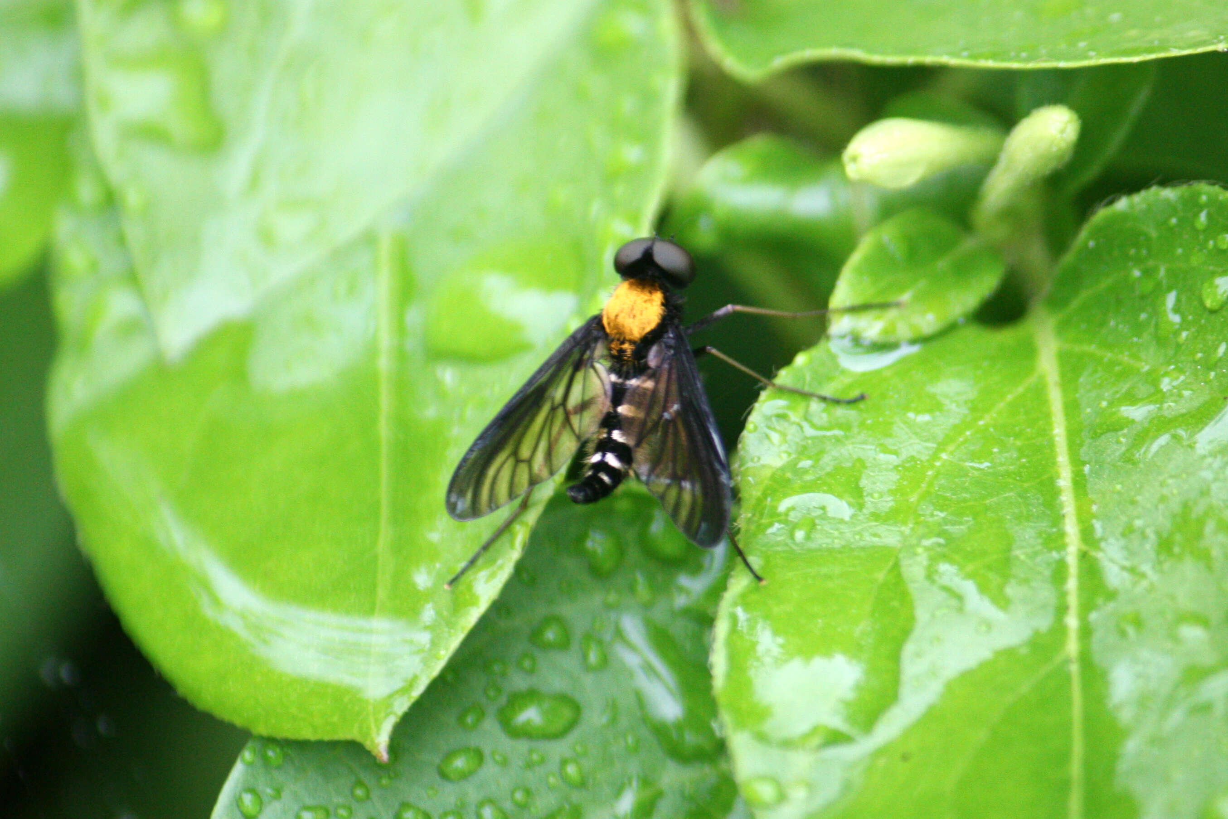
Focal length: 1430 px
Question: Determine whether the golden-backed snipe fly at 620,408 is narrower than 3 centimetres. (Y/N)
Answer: Y

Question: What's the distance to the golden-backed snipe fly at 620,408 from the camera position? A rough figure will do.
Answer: The camera is 2 inches from the golden-backed snipe fly at 620,408.

